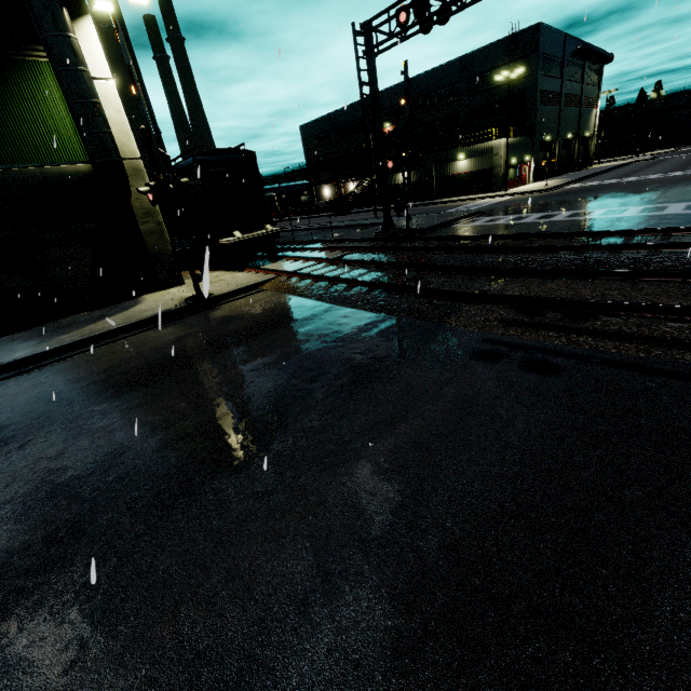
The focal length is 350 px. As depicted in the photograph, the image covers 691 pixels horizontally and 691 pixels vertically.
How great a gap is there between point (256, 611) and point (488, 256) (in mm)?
11200

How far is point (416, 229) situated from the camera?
1939 centimetres

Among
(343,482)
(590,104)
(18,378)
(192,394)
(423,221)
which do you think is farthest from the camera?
(590,104)

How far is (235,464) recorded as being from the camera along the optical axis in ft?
13.8

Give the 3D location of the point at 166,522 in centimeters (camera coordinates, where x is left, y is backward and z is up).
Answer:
(185, -358, -183)

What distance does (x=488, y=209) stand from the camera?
2502 centimetres

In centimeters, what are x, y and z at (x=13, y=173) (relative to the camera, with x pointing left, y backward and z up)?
(1071, -1115, 556)

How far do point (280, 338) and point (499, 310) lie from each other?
475 cm

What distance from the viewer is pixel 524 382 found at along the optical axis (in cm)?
481

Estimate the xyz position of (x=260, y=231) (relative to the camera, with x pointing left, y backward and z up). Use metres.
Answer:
(4.06, -16.55, 5.46)

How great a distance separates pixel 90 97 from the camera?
10945 millimetres

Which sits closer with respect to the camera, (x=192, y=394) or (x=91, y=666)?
(x=91, y=666)

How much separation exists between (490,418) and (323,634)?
2.89 meters

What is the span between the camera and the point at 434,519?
122 inches

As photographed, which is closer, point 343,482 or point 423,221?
point 343,482

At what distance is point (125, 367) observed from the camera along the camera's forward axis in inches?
308

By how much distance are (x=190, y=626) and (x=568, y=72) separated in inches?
2403

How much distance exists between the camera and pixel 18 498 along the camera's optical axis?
4301 mm

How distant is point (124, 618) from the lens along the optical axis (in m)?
2.76

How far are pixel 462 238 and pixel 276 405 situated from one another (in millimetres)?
11938

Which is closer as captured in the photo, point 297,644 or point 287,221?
point 297,644

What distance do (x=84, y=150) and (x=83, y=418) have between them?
11.3 m

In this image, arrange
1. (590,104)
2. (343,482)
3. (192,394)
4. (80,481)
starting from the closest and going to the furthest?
(343,482) < (80,481) < (192,394) < (590,104)
